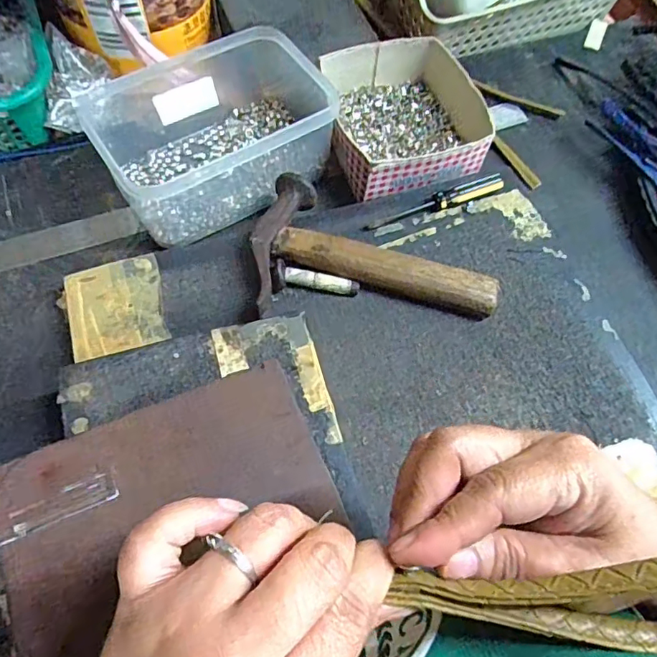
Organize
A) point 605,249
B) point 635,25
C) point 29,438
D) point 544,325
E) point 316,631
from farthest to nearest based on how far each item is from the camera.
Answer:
point 635,25
point 605,249
point 544,325
point 29,438
point 316,631

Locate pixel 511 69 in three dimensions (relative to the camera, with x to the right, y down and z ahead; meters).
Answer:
(0.208, -0.295, 0.595)

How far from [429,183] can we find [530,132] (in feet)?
0.53

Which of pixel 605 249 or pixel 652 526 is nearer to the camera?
pixel 652 526

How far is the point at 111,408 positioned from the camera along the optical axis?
33.3 cm

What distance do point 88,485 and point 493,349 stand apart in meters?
0.30

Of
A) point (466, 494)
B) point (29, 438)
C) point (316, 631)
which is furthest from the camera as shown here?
point (29, 438)

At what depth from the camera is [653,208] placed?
0.48 m

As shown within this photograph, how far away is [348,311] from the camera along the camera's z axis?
16.43 inches

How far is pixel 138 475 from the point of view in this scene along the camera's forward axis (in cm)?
30.3

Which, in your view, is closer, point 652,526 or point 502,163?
point 652,526

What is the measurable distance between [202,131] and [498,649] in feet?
1.58

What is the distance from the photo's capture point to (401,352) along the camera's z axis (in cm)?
40.6

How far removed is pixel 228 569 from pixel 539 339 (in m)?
0.33

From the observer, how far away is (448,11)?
0.55 m

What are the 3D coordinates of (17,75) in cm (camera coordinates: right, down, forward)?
(-28.2, -22.9, 47.5)

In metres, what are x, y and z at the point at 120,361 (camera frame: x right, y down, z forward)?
(-0.138, 0.022, 0.348)

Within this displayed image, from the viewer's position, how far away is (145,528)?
0.530 feet

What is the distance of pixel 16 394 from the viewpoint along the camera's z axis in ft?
1.29

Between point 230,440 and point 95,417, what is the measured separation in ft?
0.29

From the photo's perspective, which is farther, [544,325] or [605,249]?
[605,249]

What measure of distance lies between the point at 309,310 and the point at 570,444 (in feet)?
0.83

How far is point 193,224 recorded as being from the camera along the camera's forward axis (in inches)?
17.89
